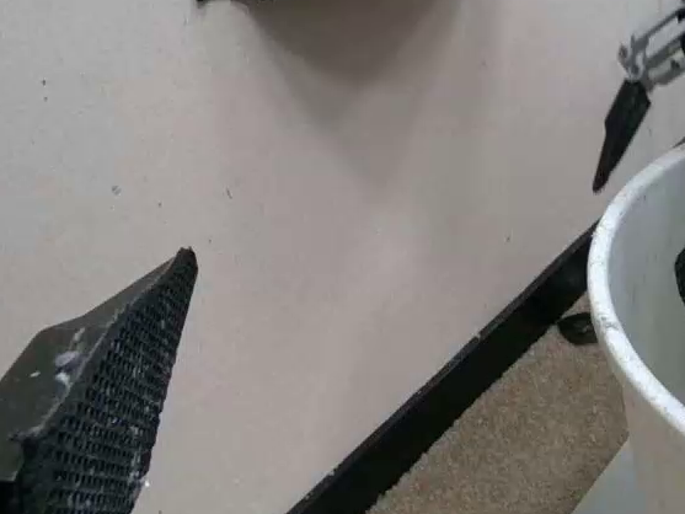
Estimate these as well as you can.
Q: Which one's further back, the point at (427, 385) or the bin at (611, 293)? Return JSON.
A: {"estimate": "point at (427, 385)"}
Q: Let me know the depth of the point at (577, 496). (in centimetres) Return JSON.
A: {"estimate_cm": 56.0}
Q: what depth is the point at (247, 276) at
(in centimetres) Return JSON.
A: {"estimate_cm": 51.5}
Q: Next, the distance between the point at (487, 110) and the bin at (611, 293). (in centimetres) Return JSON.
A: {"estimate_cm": 37.2}
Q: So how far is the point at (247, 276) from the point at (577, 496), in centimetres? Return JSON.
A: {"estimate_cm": 34.6}
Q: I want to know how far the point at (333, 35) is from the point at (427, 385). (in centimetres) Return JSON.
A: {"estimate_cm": 30.4}
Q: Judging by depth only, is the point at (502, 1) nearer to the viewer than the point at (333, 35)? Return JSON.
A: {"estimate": false}
